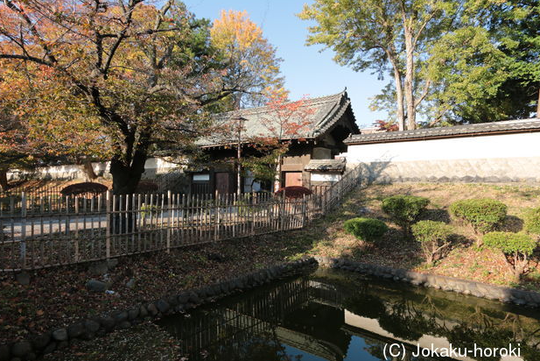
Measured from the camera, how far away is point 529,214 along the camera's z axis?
7.59 m

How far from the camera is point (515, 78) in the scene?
19231 mm

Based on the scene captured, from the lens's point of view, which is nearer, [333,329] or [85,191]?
[333,329]

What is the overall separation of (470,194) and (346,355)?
33.0ft

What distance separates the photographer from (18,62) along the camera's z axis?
20.8 feet

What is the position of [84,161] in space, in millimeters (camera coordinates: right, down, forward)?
(-12512, -1266, 20096)

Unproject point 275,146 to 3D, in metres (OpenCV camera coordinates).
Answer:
(0.26, -1.70, 15.15)

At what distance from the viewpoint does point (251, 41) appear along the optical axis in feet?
84.0

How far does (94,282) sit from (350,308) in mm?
5331

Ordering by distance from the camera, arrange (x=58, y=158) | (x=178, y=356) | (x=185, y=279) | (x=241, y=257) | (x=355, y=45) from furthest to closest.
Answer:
(x=355, y=45), (x=58, y=158), (x=241, y=257), (x=185, y=279), (x=178, y=356)

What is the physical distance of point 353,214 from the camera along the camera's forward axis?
12.3 meters

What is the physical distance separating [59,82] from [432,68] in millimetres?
17992

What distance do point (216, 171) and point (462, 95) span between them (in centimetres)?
1478

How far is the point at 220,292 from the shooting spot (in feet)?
23.1

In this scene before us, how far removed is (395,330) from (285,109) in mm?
12451

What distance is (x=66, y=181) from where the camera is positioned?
2474 centimetres

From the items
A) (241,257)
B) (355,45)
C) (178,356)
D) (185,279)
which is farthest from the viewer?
(355,45)

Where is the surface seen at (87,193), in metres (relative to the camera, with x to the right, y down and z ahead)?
(-10.99, 0.77, 17.97)

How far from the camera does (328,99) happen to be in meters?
18.5

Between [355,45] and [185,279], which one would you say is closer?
[185,279]

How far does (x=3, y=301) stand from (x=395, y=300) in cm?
755

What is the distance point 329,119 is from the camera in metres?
16.2

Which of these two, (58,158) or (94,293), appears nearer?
(94,293)
